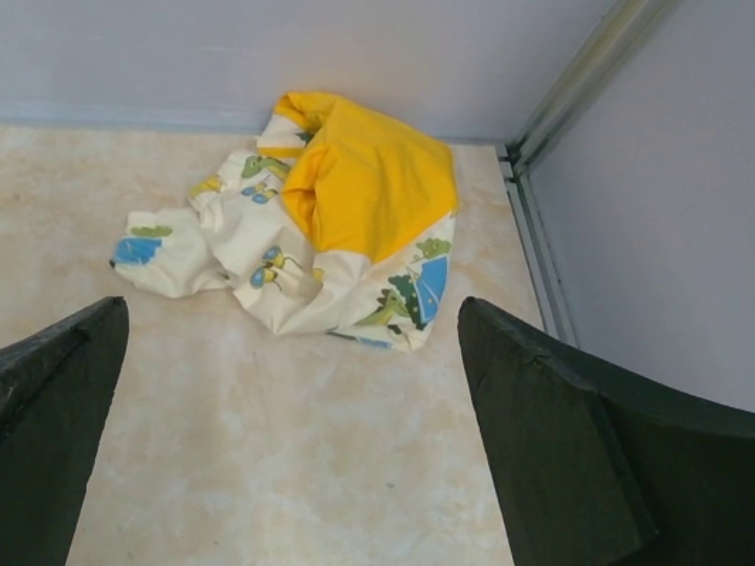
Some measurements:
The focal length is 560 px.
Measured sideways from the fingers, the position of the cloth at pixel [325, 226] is 18 millimetres to the right.
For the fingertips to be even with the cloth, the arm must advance 204 millimetres.
